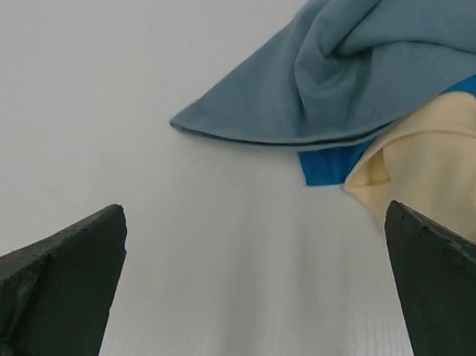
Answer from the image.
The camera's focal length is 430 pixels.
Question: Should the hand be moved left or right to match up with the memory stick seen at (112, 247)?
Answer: I don't see any memory stick in this image.

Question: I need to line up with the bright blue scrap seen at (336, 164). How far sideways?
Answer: 48 mm to the right, more or less.

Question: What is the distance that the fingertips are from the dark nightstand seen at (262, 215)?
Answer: I can't see the dark nightstand here.

